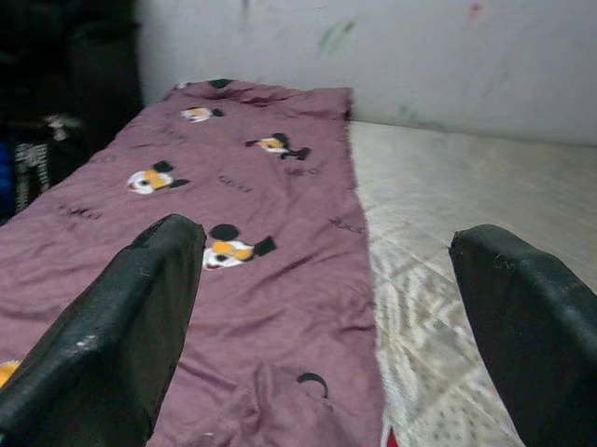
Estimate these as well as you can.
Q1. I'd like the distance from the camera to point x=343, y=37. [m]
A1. 1.259m.

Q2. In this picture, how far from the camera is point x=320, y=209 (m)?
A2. 0.800m.

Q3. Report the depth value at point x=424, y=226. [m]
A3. 0.824m.

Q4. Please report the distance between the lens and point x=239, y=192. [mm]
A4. 854mm.

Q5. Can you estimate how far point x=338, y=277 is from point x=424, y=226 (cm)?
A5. 29.9cm.

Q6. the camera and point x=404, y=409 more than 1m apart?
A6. No.

